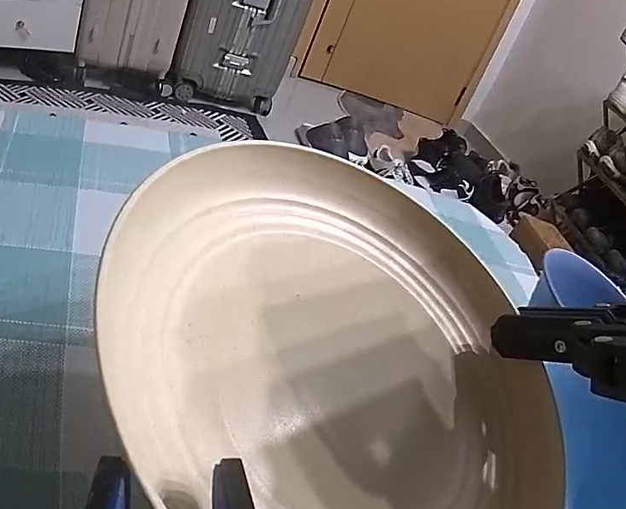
Find the depth of pixel x=91, y=375. Answer in centimeters.
27.5 cm
closer to camera: pixel x=537, y=322 or pixel x=174, y=120?
pixel x=537, y=322
I want to know how far pixel x=328, y=102 is from the camera. Answer in centimeters.
256.0 cm
How far does pixel x=300, y=158 lie from the point of view of this shot in centimeters?
20.8 cm
